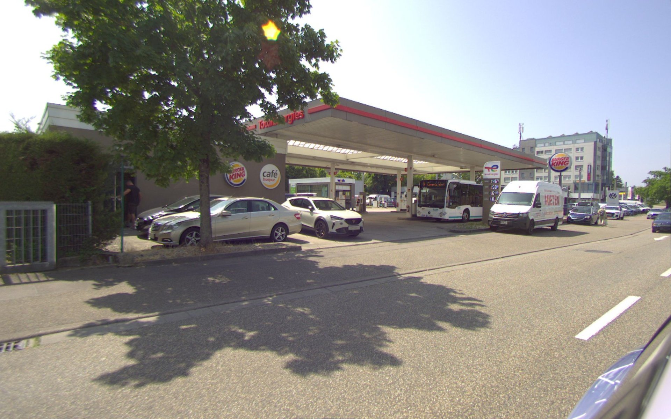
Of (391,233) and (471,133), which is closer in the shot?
(391,233)

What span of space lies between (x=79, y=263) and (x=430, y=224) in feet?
60.5

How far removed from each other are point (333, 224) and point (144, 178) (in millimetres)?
6488

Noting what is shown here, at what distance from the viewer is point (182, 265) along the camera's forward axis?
7.34m

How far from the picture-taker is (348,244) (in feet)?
37.4

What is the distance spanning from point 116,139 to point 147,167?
116cm

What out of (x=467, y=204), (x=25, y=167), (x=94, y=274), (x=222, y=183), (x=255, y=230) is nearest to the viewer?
(x=94, y=274)

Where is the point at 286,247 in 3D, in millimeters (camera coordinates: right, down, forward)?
(-1243, 1148, 9774)

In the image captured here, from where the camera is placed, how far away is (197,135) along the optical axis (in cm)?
812

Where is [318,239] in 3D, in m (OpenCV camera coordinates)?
(-0.46, 1.19, 12.49)

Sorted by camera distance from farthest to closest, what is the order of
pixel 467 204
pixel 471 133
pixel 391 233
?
pixel 467 204 > pixel 471 133 > pixel 391 233

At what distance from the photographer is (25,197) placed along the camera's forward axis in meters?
6.84

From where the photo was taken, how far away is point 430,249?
11.0m

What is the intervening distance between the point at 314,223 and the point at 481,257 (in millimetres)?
6146

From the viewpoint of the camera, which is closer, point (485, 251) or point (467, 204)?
point (485, 251)

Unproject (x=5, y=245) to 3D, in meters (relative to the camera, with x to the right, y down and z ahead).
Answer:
(-6.95, 0.82, 7.40)

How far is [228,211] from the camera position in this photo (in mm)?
11854

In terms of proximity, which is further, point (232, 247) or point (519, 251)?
point (519, 251)

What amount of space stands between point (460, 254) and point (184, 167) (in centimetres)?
811

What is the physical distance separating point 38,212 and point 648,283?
39.7 feet

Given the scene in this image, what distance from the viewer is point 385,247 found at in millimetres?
11069

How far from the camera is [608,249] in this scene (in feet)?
41.0

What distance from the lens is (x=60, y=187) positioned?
6978 mm
